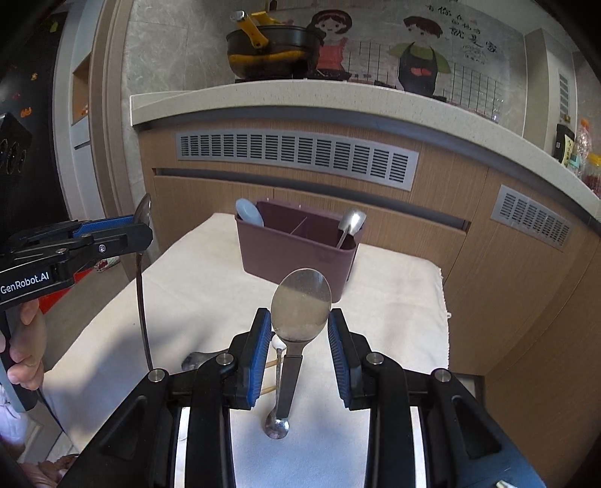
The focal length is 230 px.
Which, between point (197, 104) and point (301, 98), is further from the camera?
point (197, 104)

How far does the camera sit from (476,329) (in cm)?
48.8

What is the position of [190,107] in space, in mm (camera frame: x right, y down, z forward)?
(-253, -342, 414)

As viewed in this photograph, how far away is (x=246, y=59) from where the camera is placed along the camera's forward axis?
468mm

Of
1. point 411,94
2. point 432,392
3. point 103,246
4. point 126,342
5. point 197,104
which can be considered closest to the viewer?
point 432,392

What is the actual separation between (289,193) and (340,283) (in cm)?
25.4

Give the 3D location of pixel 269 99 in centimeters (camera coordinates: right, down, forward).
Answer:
(-5.6, -29.3, 36.4)

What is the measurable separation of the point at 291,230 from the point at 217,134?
1.006 ft

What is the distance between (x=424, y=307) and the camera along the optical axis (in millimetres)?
331

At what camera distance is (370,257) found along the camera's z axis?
44.7 cm

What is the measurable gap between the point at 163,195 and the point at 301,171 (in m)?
0.47

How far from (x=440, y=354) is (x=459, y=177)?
31.5 centimetres

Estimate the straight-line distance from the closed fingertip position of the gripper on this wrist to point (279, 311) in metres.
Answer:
0.01

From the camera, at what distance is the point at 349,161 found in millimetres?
408

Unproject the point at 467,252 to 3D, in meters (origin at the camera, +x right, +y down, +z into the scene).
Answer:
(0.365, -0.005, 0.405)

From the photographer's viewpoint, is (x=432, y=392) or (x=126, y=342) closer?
(x=432, y=392)

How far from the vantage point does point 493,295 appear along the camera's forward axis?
42.3 centimetres

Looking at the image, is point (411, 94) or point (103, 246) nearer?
point (103, 246)

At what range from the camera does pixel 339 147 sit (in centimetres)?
40.0

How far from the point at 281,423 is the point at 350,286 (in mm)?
248

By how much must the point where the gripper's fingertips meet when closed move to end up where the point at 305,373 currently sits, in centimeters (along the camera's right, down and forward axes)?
(0.6, 10.4, 11.9)

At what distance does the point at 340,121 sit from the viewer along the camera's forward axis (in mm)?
372

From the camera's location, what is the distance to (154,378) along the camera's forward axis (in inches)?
2.47

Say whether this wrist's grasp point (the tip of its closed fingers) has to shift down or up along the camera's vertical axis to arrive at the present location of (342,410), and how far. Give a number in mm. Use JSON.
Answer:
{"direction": "down", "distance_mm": 134}

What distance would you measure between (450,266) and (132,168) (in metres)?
0.93

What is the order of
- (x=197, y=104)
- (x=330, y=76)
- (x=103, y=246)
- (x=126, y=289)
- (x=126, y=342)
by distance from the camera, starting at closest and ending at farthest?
(x=103, y=246) → (x=126, y=342) → (x=126, y=289) → (x=197, y=104) → (x=330, y=76)

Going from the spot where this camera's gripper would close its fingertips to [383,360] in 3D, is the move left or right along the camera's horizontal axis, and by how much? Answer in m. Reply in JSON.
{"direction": "right", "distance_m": 0.031}
